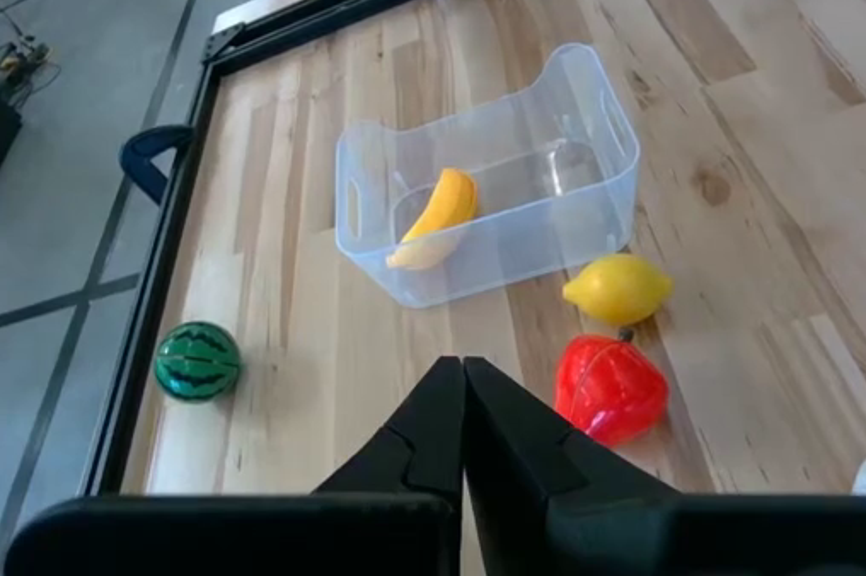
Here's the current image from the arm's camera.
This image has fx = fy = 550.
Question: Would the yellow banana at column 452, row 205 remain out ahead of the end effector after it moves 15 cm forward? Reply YES or NO.
Answer: YES.

Question: How far does the small watermelon at column 198, row 360 lie from the point of view of this shot (cm)? Roughly is fine. Leave out the unit.
Answer: 40

Question: L/R offset to the small watermelon at column 198, row 360 from the tips (cm)? Roughly is fine. Leave out the unit. Positive means left.
Answer: 17

